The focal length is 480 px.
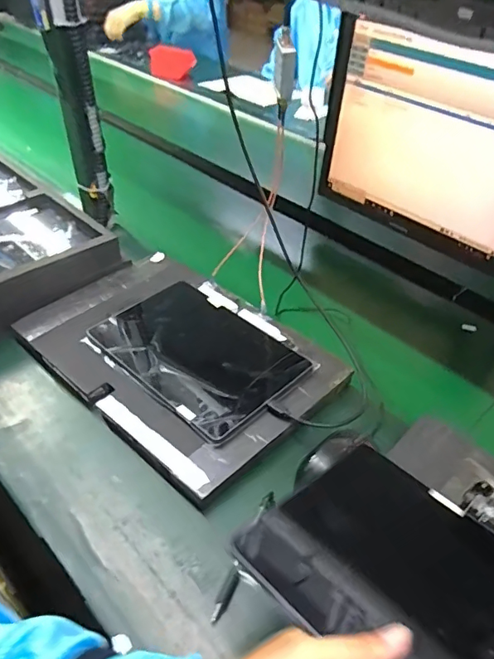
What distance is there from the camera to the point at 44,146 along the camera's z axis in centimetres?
142.1

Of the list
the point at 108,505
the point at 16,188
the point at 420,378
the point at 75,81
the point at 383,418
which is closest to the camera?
the point at 108,505

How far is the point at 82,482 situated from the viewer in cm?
49.9

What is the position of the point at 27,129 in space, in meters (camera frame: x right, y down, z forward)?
(-0.620, -0.547, 1.471)

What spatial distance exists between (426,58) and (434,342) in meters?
0.42

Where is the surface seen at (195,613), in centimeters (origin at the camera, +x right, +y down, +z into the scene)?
(-4.7, 25.7, 39.8)

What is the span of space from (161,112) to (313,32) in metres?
0.56

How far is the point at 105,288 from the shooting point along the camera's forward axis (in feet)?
2.37

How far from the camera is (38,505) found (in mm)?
481

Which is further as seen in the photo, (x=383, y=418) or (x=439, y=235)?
(x=439, y=235)

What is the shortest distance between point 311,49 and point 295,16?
12.1cm

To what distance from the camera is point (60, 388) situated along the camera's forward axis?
1.975 feet

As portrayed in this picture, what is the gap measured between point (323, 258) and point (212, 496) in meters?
0.59

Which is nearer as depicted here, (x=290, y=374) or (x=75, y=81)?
(x=290, y=374)

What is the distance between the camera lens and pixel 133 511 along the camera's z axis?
47.4 centimetres

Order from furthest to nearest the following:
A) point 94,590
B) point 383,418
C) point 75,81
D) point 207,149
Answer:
point 207,149, point 75,81, point 383,418, point 94,590

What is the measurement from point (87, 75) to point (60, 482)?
0.58 m

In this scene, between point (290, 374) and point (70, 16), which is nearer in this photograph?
point (290, 374)

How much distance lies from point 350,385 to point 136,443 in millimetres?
279

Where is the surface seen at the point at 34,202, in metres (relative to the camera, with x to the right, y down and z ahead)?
(-0.351, -0.199, 0.841)

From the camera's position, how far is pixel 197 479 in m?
0.48

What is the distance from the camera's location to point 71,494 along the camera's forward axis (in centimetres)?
48.8

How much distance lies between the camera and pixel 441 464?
1.614 feet
